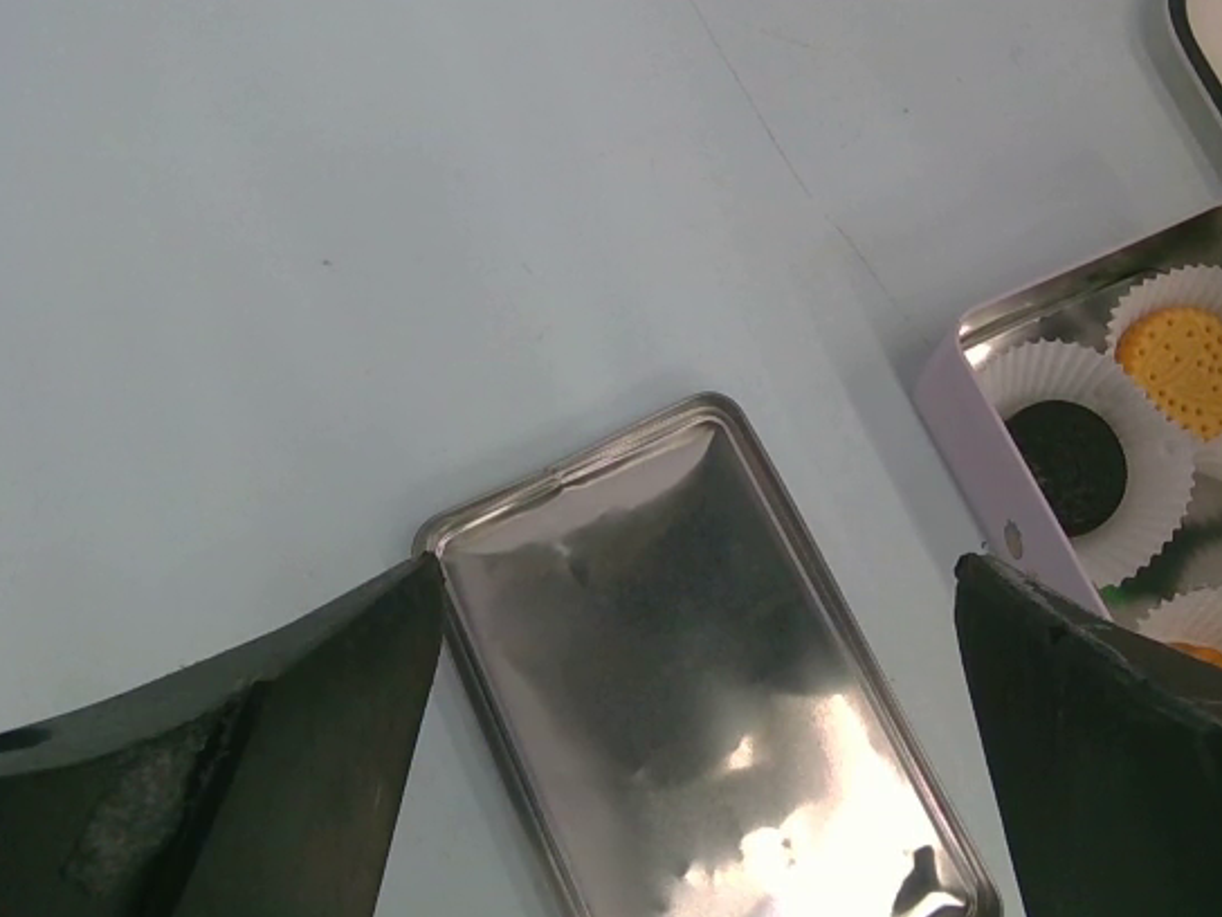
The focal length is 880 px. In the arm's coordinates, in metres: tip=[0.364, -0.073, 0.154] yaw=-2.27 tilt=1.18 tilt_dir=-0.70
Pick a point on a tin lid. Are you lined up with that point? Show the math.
Tin lid: pixel (722, 718)
Where the gripper would land if lowered straight down: (696, 661)
Gap right in the picture ≈ 0.008 m
Gap up in the picture ≈ -0.017 m
Picture right, in the arm's axes = (cos(yaw), sin(yaw)) = (cos(-2.27), sin(-2.27)) = (-0.644, -0.765)
Picture up, in the arm's axes = (-sin(yaw), cos(yaw)) = (0.765, -0.644)
Move = gap right × picture right + gap up × picture up = 0.008 × (-0.644, -0.765) + (-0.017) × (0.765, -0.644) = (-0.018, 0.005) m
Goal = tip + move = (0.364, -0.073) + (-0.018, 0.005) = (0.346, -0.068) m
Length of the move = √((-0.018)² + 0.005²) = 0.019 m
Lined up (within 0.02 m)? 0.019 < 0.02, so yes
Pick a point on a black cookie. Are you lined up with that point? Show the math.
Black cookie: pixel (1074, 459)
Where the gripper would land if lowered straight down: (696, 661)
Gap right in the picture ≈ 0.126 m
Gap up in the picture ≈ 0.066 m
Picture right, in the arm's axes = (cos(yaw), sin(yaw)) = (cos(-2.27), sin(-2.27)) = (-0.644, -0.765)
Picture up, in the arm's axes = (-sin(yaw), cos(yaw)) = (0.765, -0.644)
Move = gap right × picture right + gap up × picture up = 0.126 × (-0.644, -0.765) + 0.066 × (0.765, -0.644) = (-0.031, -0.139) m
Goal = tip + move = (0.364, -0.073) + (-0.031, -0.139) = (0.333, -0.212) m
Length of the move = √((-0.031)² + (-0.139)²) = 0.142 m
Lined up (within 0.02 m)? 0.142 ≥ 0.02, so no
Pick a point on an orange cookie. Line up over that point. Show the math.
Orange cookie: pixel (1187, 367)
Where the gripper would land if lowered straight down: (696, 661)
Gap right in the picture ≈ 0.167 m
Gap up in the picture ≈ 0.096 m
Picture right, in the arm's axes = (cos(yaw), sin(yaw)) = (cos(-2.27), sin(-2.27)) = (-0.644, -0.765)
Picture up, in the arm's axes = (-sin(yaw), cos(yaw)) = (0.765, -0.644)
Move = gap right × picture right + gap up × picture up = 0.167 × (-0.644, -0.765) + 0.096 × (0.765, -0.644) = (-0.034, -0.190) m
Goal = tip + move = (0.364, -0.073) + (-0.034, -0.190) = (0.330, -0.263) m
Length of the move = √((-0.034)² + (-0.190)²) = 0.193 m
Lined up before the move (within 0.02 m)? 0.193 ≥ 0.02, so no
